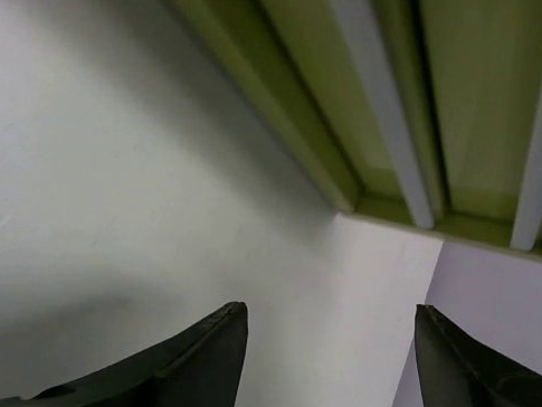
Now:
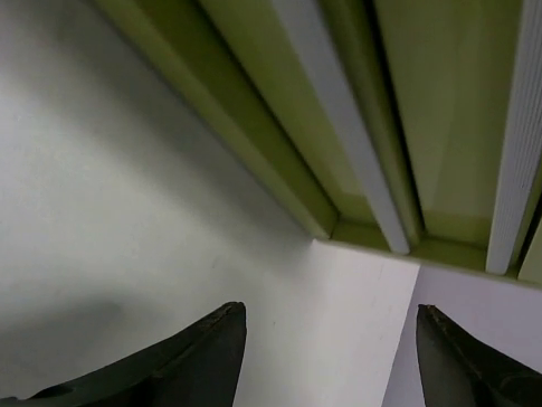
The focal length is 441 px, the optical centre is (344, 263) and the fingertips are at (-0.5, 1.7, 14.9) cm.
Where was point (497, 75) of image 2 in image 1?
[534, 34]
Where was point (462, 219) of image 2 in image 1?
[488, 193]
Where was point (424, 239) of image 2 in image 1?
[448, 214]
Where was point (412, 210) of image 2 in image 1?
[439, 185]
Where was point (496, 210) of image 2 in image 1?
[525, 184]
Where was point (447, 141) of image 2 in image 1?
[478, 109]
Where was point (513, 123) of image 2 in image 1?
out of view
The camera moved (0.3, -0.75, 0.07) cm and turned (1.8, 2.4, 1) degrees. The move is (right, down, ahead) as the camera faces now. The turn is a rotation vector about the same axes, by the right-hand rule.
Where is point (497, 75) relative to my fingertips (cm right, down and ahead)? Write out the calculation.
Same point in image 1: (534, 34)
Lens distortion: small
Corrected for the turn = (534, 34) rotated by (-1.8, -2.4, -1) degrees = (506, 52)
Parallax in y = 52 - 75 = -23 px
Pixels from centre = 52 - 263 = -211 px
Depth = (focal length × move down - pixels from centre × move ahead) / parallax = (441 × (-0.75) - (-211) × 0.07) / (-23) = (-330.75 - (-14.77)) / (-23) = -315.98 / (-23) = 13.7 cm
Right of the camera = (x - centre x) × depth / focal length = (497 - 344) × 13.7 / 441 = 4.8 cm
Down from the camera = (y - centre y) × depth / focal length = (75 - 263) × 13.7 / 441 = -5.8 cm
Offset = (right, down, depth) - fingertips = (4.8, -5.8, 13.7) - (-0.5, 1.7, 14.9) = (5.3, -7.5, -1.2) cm
Would closing now pinch that exact spot? no
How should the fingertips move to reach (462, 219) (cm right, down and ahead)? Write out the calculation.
Same point in image 1: (488, 193)
Lens distortion: small
Corrected for the turn = (488, 193) rotated by (-1.8, -2.4, -1) degrees = (466, 206)
Parallax in y = 206 - 219 = -13 px
Pixels from centre = 206 - 263 = -57 px
Depth = (focal length × move down - pixels from centre × move ahead) / parallax = (441 × (-0.75) - (-57) × 0.07) / (-13) = (-330.75 - (-3.99)) / (-13) = -326.76 / (-13) = 25.1 cm
Right of the camera = (x - centre x) × depth / focal length = (462 - 344) × 25.1 / 441 = 6.7 cm
Down from the camera = (y - centre y) × depth / focal length = (219 - 263) × 25.1 / 441 = -2.5 cm
Offset = (right, down, depth) - fingertips = (6.7, -2.5, 25.1) - (-0.5, 1.7, 14.9) = (7.2, -4.2, 10.2) cm
Would closing now pinch that exact spot? no
